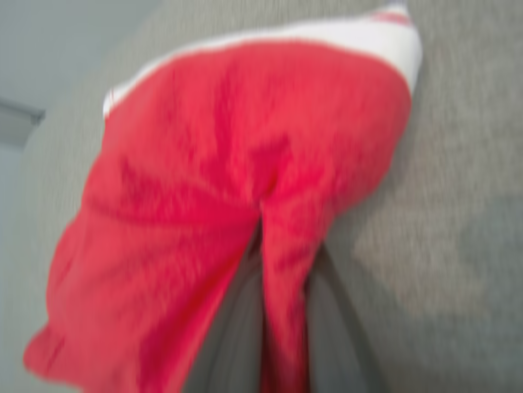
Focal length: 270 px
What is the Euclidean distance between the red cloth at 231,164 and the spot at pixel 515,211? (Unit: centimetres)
8.2
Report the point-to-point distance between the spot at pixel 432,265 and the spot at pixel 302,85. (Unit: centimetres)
6.5
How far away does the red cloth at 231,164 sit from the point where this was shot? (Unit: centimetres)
9.0
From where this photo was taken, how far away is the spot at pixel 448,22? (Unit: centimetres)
8.3
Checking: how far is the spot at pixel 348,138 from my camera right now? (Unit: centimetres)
7.2
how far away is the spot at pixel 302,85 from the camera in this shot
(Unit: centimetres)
8.0
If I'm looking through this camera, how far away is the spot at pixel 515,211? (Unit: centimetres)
6.6
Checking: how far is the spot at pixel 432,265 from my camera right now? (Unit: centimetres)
7.5
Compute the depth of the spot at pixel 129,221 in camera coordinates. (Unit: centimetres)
9.9
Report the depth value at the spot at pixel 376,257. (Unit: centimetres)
8.4
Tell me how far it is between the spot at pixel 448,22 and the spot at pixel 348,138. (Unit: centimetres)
5.7
